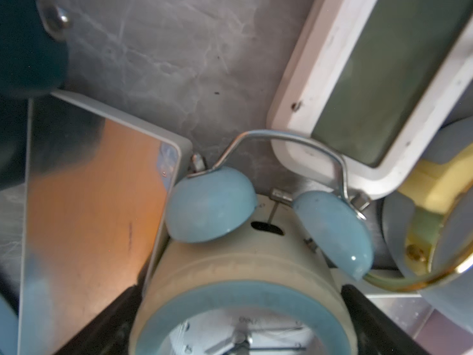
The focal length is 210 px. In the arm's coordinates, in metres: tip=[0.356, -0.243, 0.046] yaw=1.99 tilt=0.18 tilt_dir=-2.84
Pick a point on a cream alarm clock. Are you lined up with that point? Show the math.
Cream alarm clock: at (240, 286)
Spot straight below the gripper: (243, 297)
Gap right in the image ~ -0.001 m
Gap up in the image ~ 0.029 m
Image right, in the arm's axes = (cos(yaw), sin(yaw)) = (cos(1.99), sin(1.99)) = (-0.407, 0.913)
Image up, in the arm's axes = (-sin(yaw), cos(yaw)) = (-0.913, -0.407)
Move = gap right * image right + gap up * image up = -0.001 * (-0.407, 0.913) + 0.029 * (-0.913, -0.407) = (-0.026, -0.013) m
Goal = tip + move = (0.356, -0.243) + (-0.026, -0.013) = (0.330, -0.256) m
Length of the move = sqrt((-0.026)**2 + (-0.013)**2) = 0.029 m
Lined up (within 0.02 m)? 0.029 >= 0.02, so no
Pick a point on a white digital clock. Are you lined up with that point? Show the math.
White digital clock: at (373, 86)
Spot straight below the gripper: (243, 297)
Gap right in the image ~ 0.043 m
Gap up in the image ~ 0.082 m
Image right, in the arm's axes = (cos(yaw), sin(yaw)) = (cos(1.99), sin(1.99)) = (-0.407, 0.913)
Image up, in the arm's axes = (-sin(yaw), cos(yaw)) = (-0.913, -0.407)
Move = gap right * image right + gap up * image up = 0.043 * (-0.407, 0.913) + 0.082 * (-0.913, -0.407) = (-0.092, 0.006) m
Goal = tip + move = (0.356, -0.243) + (-0.092, 0.006) = (0.264, -0.237) m
Length of the move = sqrt((-0.092)**2 + 0.006**2) = 0.092 m
Lined up (within 0.02 m)? 0.092 >= 0.02, so no
